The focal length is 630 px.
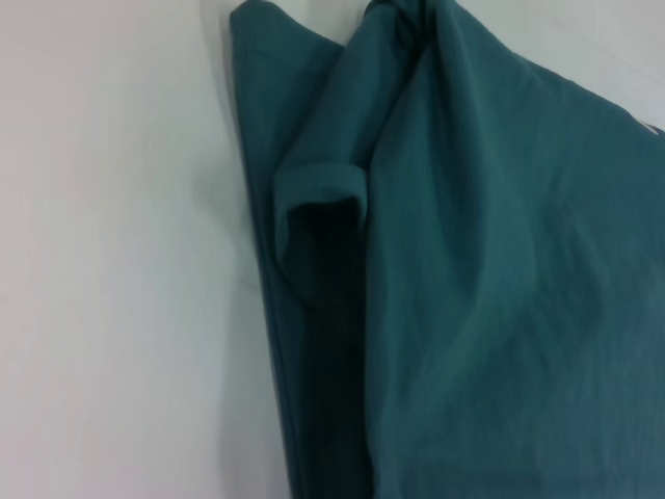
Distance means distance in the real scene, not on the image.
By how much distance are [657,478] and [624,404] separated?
1.47 inches

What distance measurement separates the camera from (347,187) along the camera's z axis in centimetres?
21.5

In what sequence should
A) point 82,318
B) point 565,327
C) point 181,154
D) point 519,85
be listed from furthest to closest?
point 519,85, point 565,327, point 181,154, point 82,318

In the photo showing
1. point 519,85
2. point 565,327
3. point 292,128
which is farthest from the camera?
point 519,85

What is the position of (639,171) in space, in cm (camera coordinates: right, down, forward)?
(21.2, -5.6, 43.3)

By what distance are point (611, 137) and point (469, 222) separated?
23.5 cm

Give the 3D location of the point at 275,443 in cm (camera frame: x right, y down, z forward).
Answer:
(-1.5, 5.9, 19.8)

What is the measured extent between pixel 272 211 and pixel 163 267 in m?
0.05

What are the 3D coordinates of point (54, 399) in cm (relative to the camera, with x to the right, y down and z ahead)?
(-7.0, 3.8, 16.4)

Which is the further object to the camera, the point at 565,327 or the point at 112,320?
the point at 565,327

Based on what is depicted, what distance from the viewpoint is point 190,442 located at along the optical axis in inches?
7.15

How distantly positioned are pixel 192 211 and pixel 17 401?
0.08 meters

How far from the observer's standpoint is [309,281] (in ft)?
0.72

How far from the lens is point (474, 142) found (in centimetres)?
25.6

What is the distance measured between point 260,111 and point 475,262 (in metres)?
0.10

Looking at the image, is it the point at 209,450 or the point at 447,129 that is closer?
the point at 209,450

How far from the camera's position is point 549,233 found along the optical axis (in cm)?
32.9

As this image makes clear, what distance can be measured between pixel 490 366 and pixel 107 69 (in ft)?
0.60

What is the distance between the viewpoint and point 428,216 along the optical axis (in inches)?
9.43

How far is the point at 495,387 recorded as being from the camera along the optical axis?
0.847 ft

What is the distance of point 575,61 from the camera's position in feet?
1.47

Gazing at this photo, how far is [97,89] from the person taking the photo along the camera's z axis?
20.7 centimetres

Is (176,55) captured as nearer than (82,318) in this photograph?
No
